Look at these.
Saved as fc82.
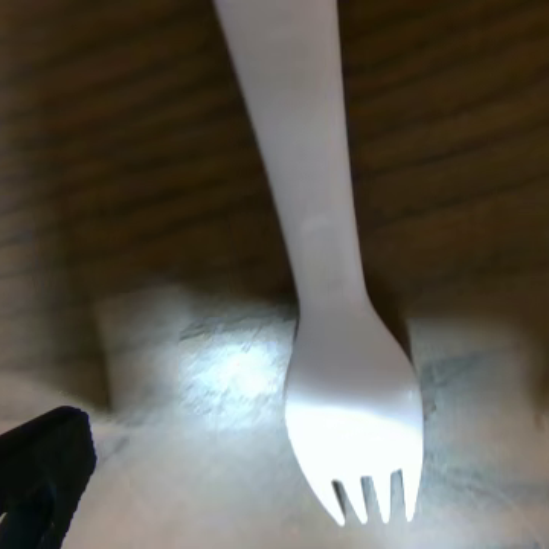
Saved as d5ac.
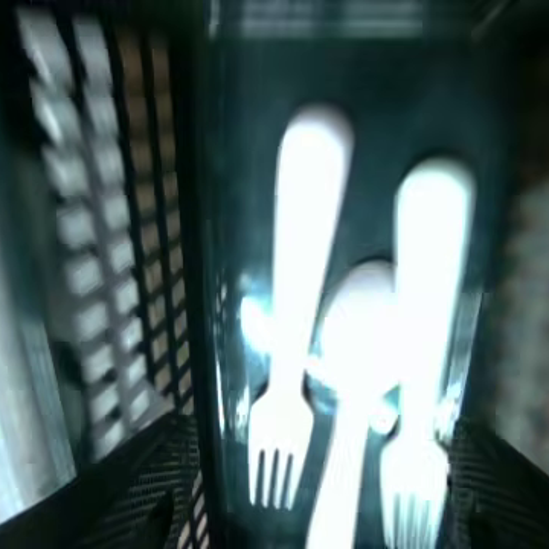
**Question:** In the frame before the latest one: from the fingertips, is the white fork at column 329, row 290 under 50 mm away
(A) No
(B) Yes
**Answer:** (B)

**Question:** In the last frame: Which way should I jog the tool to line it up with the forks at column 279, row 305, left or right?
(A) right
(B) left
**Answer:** (B)

